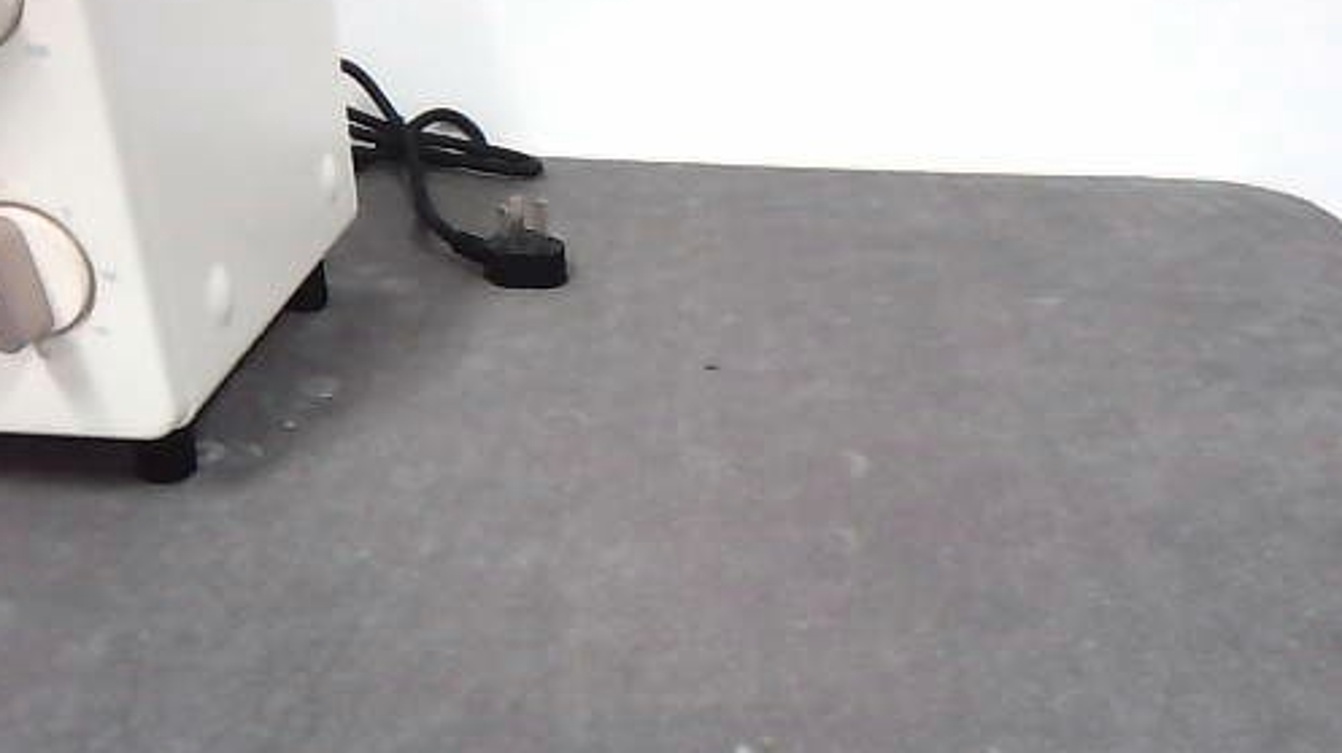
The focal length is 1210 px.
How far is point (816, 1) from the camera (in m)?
0.687
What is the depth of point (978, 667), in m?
0.342
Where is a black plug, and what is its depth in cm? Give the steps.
Position in the image: (525, 255)
Opposite edges: (490, 241), (562, 241)
Apparent size = 562 - 490 = 72 px
Actual size ≈ 3.3 cm
Distance = focal length · actual size / apparent size = 1210 · 3.3 / 72 = 55.5 cm
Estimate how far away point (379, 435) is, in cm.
42.8
